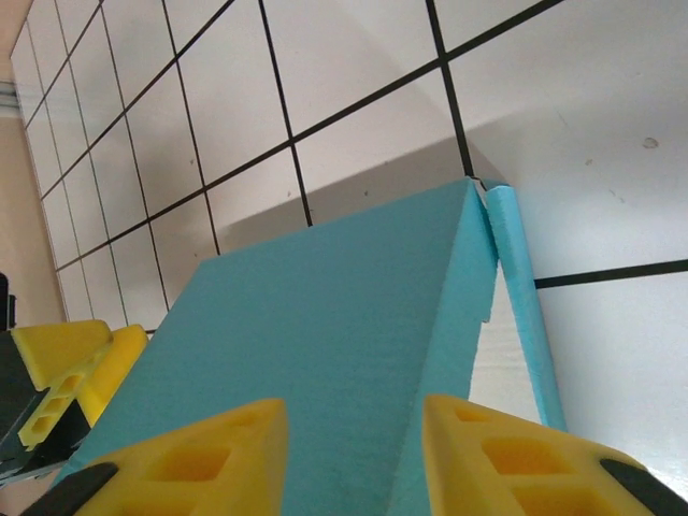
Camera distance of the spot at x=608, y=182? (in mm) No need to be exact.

147 millimetres

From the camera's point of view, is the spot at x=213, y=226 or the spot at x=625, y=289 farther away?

the spot at x=213, y=226

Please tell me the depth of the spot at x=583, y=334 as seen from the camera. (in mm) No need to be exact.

160 millimetres

